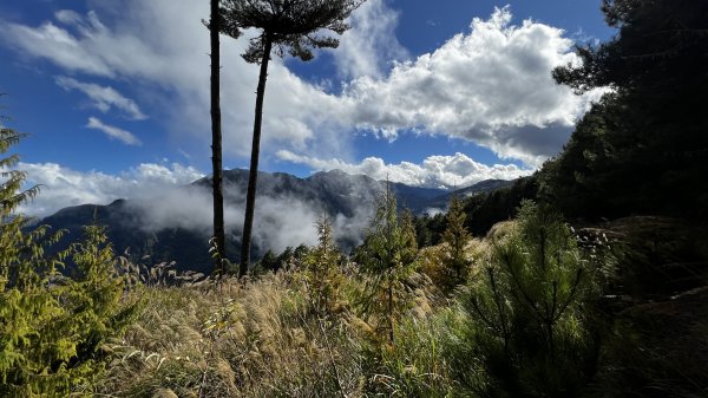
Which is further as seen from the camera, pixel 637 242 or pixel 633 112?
pixel 633 112

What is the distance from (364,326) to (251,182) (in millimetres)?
8916

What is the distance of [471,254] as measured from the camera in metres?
10.1

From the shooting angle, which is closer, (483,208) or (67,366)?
(67,366)

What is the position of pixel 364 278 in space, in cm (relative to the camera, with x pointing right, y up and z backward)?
(18, -139, -728)

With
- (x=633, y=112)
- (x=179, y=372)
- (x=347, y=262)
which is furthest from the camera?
(x=633, y=112)

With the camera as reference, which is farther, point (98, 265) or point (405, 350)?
point (98, 265)

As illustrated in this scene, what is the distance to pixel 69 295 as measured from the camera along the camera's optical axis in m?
4.59

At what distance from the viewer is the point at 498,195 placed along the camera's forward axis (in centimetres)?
6153

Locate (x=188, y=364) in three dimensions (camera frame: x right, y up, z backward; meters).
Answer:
(-1.80, -1.79, -4.48)

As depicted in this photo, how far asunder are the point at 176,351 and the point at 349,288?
2.70 meters

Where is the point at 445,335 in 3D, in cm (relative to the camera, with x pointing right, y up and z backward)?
(85, -128, -386)

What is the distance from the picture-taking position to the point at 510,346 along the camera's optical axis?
233cm

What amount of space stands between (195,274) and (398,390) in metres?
5.26

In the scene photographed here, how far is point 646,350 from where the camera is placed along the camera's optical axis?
6.72 ft

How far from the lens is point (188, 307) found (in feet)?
22.8

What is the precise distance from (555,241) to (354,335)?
2784mm

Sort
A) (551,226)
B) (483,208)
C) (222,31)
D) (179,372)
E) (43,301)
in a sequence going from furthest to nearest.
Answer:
(483,208)
(222,31)
(179,372)
(43,301)
(551,226)

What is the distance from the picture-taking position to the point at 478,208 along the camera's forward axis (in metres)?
62.3

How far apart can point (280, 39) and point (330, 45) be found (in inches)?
66.6

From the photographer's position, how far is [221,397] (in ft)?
13.3

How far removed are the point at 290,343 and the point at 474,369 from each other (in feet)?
8.62

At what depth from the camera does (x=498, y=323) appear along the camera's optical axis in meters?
2.42
